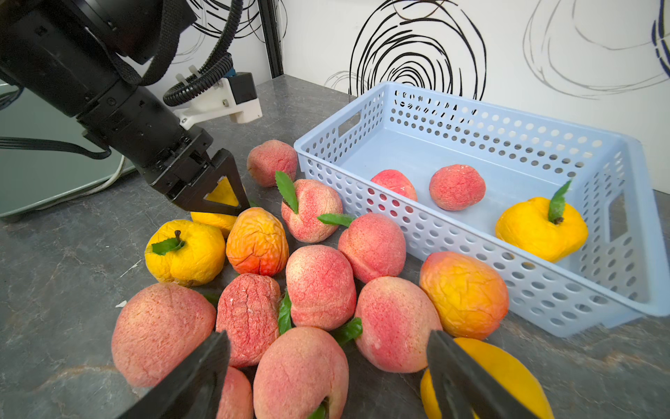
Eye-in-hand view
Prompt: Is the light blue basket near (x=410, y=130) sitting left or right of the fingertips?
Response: From what I can see, right.

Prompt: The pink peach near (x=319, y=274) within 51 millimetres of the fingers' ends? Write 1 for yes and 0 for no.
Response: 0

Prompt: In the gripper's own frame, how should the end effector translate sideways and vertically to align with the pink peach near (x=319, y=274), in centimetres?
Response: You'd move 0.8 centimetres left and 4.5 centimetres down.

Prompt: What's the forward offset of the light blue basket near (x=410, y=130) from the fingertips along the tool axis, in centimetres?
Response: About 39.8 centimetres.

